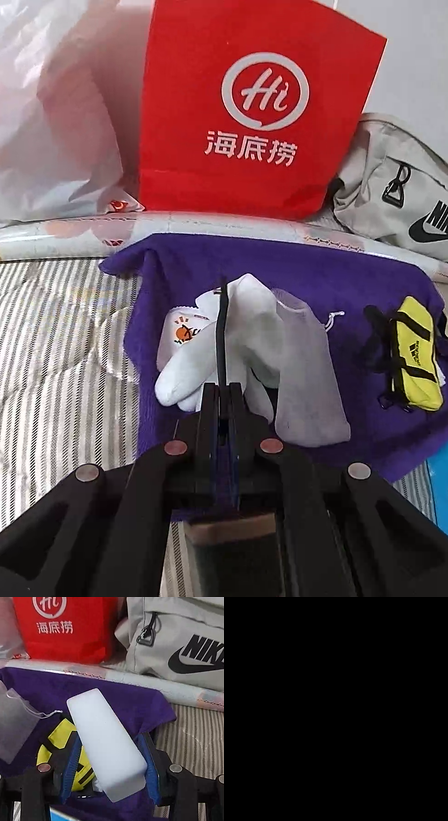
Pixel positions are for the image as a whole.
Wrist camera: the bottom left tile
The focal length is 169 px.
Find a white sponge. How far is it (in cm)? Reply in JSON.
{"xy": [104, 741], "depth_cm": 10.9}
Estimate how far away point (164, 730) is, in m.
0.250
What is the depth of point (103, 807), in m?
0.160
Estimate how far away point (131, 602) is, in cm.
28.5
